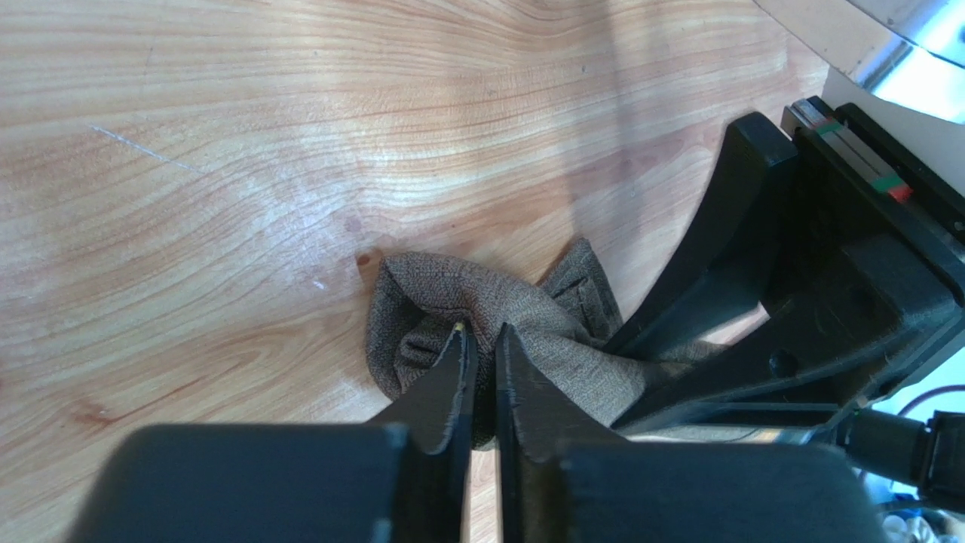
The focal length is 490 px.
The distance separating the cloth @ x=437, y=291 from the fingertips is 0.9 in.
